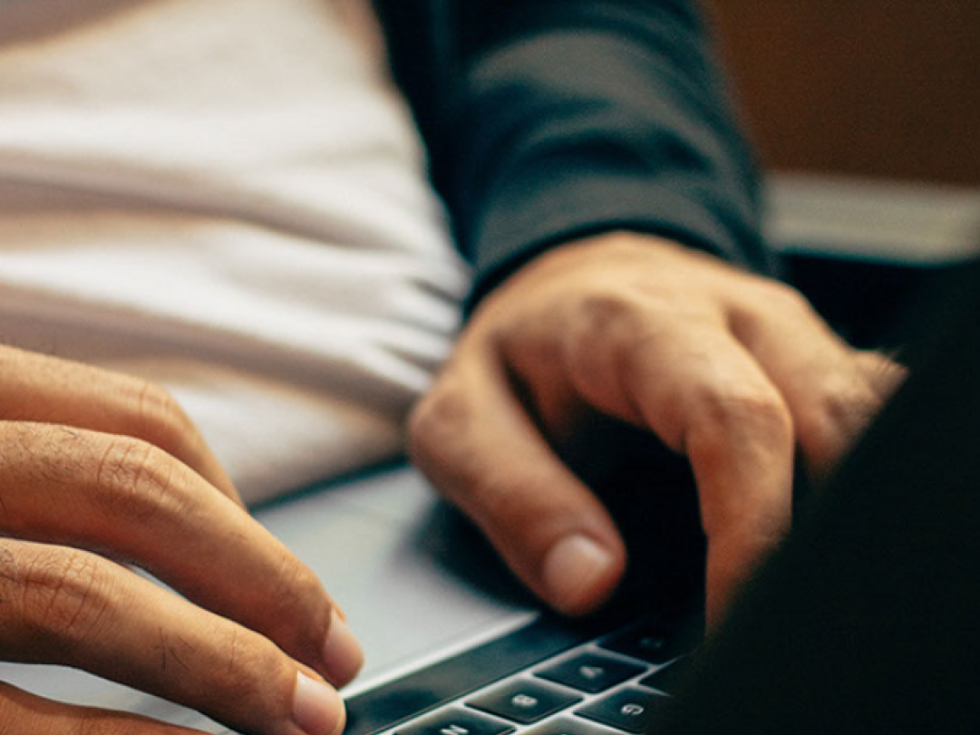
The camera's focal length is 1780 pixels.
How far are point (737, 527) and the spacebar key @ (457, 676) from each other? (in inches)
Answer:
2.1 inches
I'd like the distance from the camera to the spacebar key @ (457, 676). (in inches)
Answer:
11.6 inches
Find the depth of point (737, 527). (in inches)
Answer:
11.9 inches
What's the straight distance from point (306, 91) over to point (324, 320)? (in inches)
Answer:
2.3 inches
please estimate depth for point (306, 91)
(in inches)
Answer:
15.9 inches
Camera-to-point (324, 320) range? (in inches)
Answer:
15.1 inches
